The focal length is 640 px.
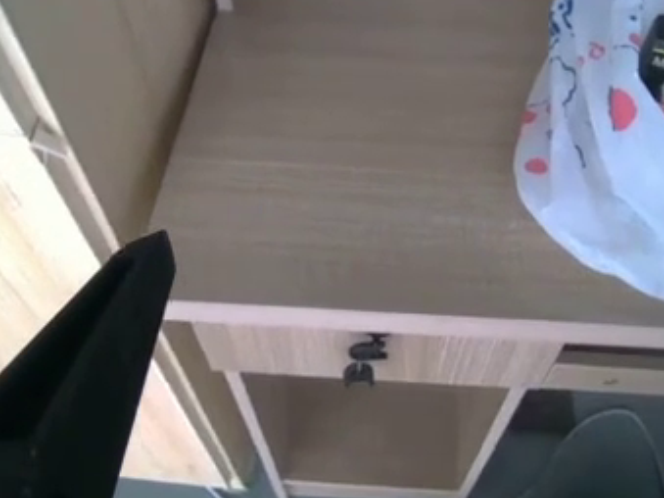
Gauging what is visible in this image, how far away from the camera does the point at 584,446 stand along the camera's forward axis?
1.078 m

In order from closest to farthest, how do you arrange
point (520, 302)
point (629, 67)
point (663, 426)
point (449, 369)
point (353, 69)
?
point (629, 67) < point (520, 302) < point (449, 369) < point (353, 69) < point (663, 426)

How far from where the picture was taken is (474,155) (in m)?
0.519

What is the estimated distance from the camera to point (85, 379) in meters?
0.091

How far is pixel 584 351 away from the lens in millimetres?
513

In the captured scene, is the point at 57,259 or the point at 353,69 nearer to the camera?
the point at 57,259

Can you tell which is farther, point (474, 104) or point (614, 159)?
point (474, 104)

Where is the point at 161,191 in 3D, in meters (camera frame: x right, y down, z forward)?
(-0.130, -0.043, 0.502)

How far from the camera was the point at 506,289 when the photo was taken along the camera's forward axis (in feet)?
1.457

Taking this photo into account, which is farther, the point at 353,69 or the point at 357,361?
the point at 353,69

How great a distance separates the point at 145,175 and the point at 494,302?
0.291 m

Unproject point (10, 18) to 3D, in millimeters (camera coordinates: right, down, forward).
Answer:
(-165, -118, 344)

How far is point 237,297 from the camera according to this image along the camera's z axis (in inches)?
17.51

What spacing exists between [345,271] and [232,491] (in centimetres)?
72.5

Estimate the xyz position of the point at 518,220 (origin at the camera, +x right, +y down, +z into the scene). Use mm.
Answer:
(138, -21, 480)

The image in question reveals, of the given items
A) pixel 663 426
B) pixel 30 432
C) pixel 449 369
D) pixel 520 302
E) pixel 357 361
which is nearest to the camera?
pixel 30 432

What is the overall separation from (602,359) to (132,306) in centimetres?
48.1

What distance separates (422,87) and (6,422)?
52.4 centimetres

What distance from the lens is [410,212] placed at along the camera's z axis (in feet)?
1.591

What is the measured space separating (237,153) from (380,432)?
1.995 ft

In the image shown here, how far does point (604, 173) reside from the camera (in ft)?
1.413

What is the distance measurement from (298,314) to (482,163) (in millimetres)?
195

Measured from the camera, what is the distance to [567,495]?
1030 millimetres
